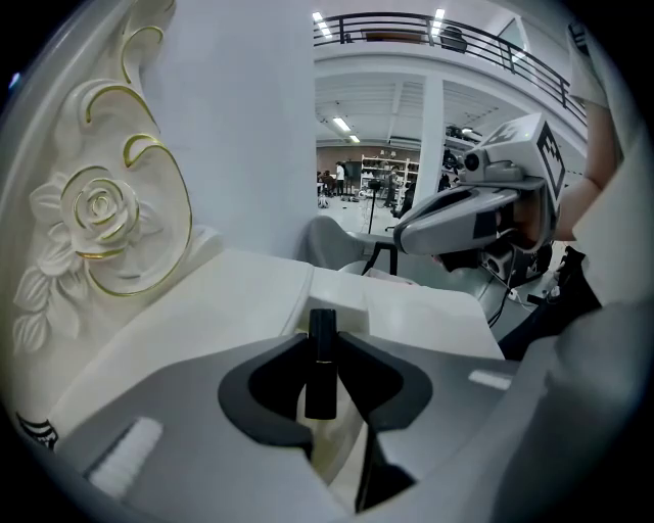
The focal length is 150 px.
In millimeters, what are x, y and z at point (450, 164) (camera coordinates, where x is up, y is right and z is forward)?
(1394, 1829, 1657)

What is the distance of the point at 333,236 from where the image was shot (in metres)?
0.585

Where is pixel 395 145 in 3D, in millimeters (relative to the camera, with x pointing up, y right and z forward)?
(3185, 1975, 3452)

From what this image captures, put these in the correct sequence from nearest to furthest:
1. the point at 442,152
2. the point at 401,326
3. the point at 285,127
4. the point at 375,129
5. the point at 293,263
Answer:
1. the point at 293,263
2. the point at 401,326
3. the point at 285,127
4. the point at 442,152
5. the point at 375,129

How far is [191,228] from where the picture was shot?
0.432 ft

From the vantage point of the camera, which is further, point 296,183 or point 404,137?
point 404,137

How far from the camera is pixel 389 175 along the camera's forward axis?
358.4 centimetres

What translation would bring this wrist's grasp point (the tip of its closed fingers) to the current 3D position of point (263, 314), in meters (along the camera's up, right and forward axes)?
(0.011, -0.057, 0.004)

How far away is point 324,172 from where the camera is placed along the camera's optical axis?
3.903m

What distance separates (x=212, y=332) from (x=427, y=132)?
2652 millimetres

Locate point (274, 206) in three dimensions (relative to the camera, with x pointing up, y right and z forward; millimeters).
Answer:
(124, -116, 335)

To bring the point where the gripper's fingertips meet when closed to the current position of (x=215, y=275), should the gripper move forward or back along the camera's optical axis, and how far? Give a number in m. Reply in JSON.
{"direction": "forward", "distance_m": 0.039}

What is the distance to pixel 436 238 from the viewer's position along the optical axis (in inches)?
3.90

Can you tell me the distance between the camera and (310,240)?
464 millimetres

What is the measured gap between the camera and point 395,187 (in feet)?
11.805

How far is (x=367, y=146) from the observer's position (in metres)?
3.585

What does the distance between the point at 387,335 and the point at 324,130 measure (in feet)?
15.462

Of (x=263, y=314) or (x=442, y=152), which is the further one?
(x=442, y=152)

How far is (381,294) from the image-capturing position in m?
0.254

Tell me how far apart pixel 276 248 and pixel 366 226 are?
294.7cm

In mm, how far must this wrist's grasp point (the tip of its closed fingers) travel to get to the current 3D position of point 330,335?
9

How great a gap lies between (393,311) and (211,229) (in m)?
0.286

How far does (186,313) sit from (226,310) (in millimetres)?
40

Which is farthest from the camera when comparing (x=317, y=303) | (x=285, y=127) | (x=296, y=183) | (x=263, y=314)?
(x=296, y=183)

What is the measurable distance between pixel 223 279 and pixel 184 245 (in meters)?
0.055

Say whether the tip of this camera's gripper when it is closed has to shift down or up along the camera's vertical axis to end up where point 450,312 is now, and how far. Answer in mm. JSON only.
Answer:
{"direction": "down", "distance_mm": 35}

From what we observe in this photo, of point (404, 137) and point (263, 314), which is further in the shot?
point (404, 137)
